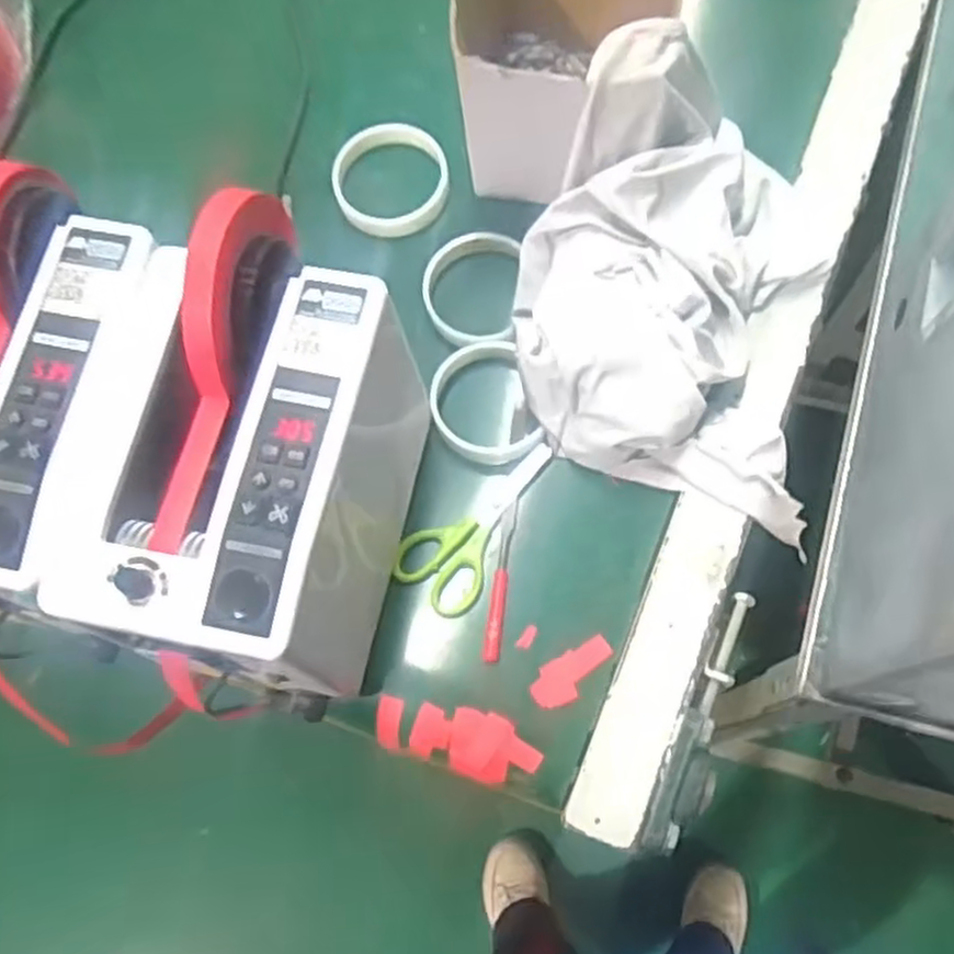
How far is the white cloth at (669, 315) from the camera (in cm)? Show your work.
Edges: (680, 17), (645, 487)
True span ≈ 29.5 cm
Span in pixels = sqrt((680 - 645)^2 + (487 - 17)^2) = 471 px
Focal length ≈ 840 px
Distance from the camera = focal length * true span / span in pixels = 840 * 29.5 / 471 = 52.6 cm
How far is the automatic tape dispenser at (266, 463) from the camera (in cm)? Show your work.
Edges: (280, 200), (164, 652)
True span ≈ 27.2 cm
Span in pixels = sqrt((280 - 164)^2 + (652 - 200)^2) = 467 px
Distance from the camera = focal length * true span / span in pixels = 840 * 27.2 / 467 = 48.9 cm
